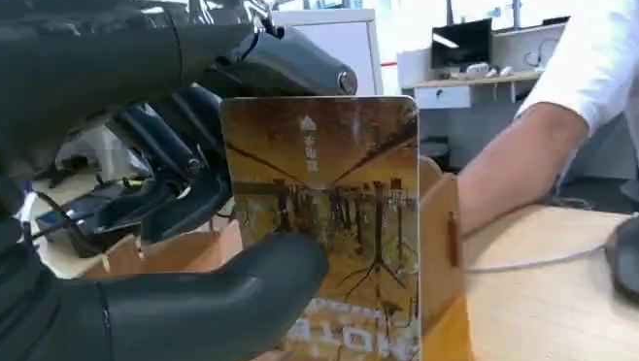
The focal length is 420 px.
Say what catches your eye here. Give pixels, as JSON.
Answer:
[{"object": "card", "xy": [338, 229]}]

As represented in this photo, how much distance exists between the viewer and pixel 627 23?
514mm

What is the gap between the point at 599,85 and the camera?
507 mm

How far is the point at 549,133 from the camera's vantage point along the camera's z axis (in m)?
0.51

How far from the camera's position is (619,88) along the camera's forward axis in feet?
1.68
